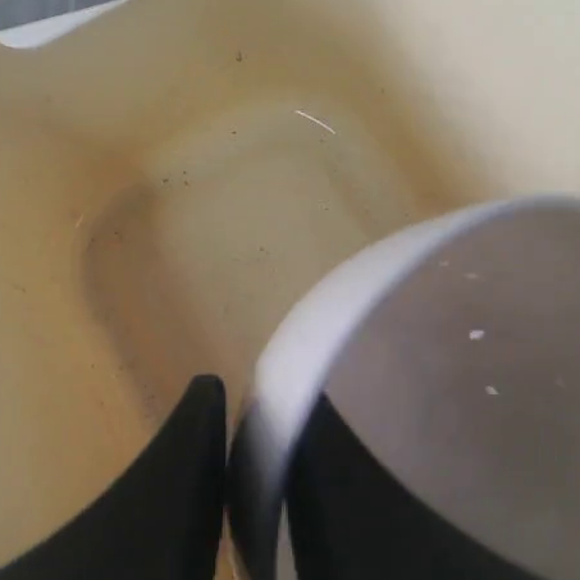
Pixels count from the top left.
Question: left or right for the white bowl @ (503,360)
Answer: Right.

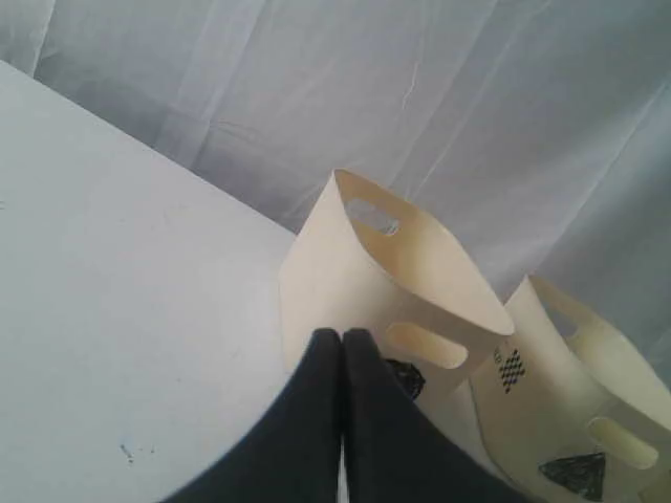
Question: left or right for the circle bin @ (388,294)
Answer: Right.

